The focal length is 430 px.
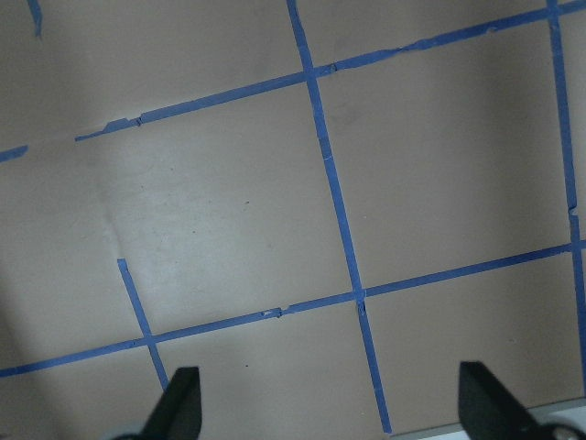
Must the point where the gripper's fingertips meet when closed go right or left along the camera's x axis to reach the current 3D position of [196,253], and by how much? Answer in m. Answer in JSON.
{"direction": "left", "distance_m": 0.120}

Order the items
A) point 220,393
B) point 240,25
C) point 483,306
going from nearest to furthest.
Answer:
point 240,25 → point 483,306 → point 220,393

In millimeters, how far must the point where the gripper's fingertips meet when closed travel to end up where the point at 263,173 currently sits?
308

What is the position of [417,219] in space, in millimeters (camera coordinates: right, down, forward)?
(131, -1, 454)

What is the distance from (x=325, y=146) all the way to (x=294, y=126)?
0.037 metres

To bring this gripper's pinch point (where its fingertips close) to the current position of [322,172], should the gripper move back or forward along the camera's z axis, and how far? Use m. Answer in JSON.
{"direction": "forward", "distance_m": 0.284}

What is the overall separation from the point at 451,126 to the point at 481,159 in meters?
0.046

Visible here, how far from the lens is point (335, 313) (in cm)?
48.2

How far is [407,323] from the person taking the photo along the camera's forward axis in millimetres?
483

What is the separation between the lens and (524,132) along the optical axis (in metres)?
0.430

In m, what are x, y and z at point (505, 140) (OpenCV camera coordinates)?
(0.214, -0.081, 0.433)

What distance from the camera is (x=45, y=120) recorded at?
437 mm

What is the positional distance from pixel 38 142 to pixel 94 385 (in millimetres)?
288

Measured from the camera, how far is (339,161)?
0.441 meters

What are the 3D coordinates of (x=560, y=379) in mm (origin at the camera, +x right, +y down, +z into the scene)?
(312, 188, 497)

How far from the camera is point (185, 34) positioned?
1.359 feet

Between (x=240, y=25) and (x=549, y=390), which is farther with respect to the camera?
(x=549, y=390)

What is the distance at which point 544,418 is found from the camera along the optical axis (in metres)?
0.504

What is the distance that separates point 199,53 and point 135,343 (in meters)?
0.329

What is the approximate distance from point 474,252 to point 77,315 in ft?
1.482

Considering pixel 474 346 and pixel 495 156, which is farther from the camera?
pixel 474 346

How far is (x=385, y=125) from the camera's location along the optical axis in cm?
43.1

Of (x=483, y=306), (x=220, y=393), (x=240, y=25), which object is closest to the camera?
(x=240, y=25)

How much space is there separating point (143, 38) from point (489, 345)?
49.6 cm

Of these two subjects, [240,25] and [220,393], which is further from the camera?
[220,393]

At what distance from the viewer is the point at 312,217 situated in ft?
1.495

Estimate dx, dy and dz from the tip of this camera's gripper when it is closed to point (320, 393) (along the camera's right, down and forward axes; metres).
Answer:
(0.018, 0.149, 0.347)
